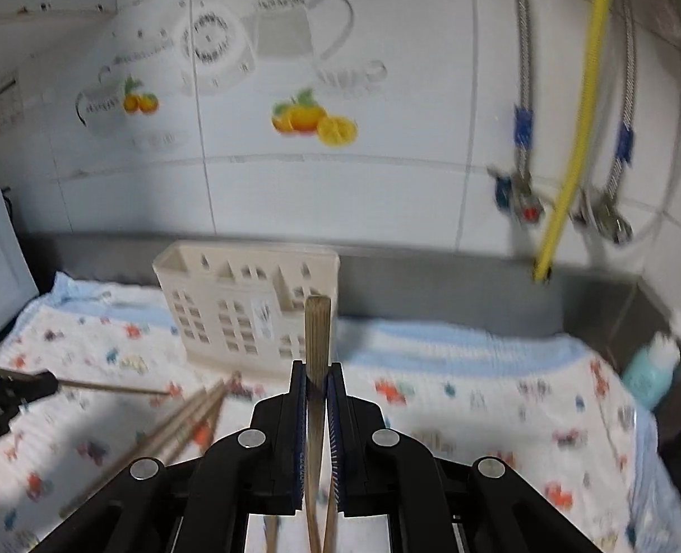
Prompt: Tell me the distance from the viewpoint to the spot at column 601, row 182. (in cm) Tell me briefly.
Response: About 32.4 cm.

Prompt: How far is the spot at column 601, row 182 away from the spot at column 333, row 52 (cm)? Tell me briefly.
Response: Approximately 35.2 cm.

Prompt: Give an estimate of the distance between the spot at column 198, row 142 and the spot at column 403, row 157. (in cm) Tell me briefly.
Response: I get 26.0 cm.

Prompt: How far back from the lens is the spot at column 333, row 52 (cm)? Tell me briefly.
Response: Approximately 32.3 cm.

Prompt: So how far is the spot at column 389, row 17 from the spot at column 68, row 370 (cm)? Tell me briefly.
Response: approx 61.1 cm

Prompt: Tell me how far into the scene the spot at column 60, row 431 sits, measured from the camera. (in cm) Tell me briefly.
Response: I'd say 28.3 cm.

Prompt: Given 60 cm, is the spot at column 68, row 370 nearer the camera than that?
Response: Yes

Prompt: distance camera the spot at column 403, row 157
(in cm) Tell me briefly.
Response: Roughly 37.9 cm.

